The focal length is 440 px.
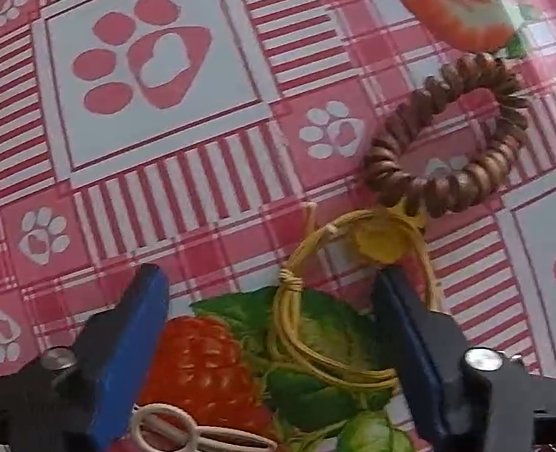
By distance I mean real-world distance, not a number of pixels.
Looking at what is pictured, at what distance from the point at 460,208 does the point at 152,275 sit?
83mm

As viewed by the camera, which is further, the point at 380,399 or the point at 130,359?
the point at 380,399

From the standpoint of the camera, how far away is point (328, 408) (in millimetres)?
127

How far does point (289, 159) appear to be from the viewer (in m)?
0.131

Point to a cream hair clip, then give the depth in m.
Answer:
[193,445], 0.122 m

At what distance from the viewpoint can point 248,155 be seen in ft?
0.432

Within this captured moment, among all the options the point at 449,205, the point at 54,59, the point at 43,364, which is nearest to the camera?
the point at 43,364

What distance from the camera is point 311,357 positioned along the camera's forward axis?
0.126 metres

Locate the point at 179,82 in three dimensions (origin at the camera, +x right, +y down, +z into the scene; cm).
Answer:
(-3.2, -4.5, 13.3)

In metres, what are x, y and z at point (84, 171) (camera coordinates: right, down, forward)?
(-0.062, -0.016, 0.131)

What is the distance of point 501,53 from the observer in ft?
0.434

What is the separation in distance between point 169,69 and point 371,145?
2.71 inches

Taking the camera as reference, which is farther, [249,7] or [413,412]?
[249,7]

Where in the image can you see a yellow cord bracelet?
[324,314]

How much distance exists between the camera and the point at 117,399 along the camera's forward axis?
0.255 ft

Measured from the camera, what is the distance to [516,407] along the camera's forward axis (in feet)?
0.212

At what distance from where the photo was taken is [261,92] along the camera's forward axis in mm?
133

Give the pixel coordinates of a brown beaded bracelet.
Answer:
[451,135]

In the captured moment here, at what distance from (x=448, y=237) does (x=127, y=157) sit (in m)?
0.103

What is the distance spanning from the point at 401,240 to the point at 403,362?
0.041m
